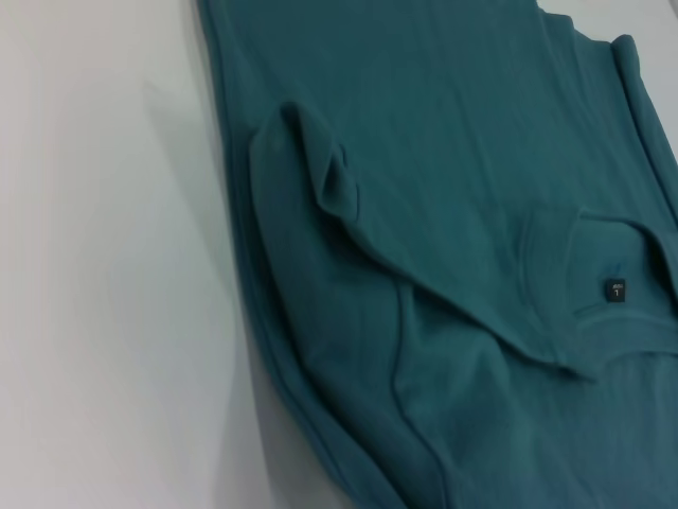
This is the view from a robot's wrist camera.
> depth of pixel <582, 93>
Measure in centimetres. Format: JSON
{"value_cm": 52.5}
> How far away from the viewer does pixel <465, 31> sit? Measure in centimetres. Format: JSON
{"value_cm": 44.4}
> How far is pixel <443, 20> from me, looking through this camera? Measure in centimetres. Format: JSON
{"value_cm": 42.9}
> Camera distance of pixel <676, 294>? Measure in centimetres. Format: JSON
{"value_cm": 47.5}
> Pixel <642, 124> vs pixel <307, 50>: is the first one nearer the camera? Format: JSON
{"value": false}
> does pixel <282, 91> exceed 20cm in distance from the camera
Format: JSON
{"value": true}
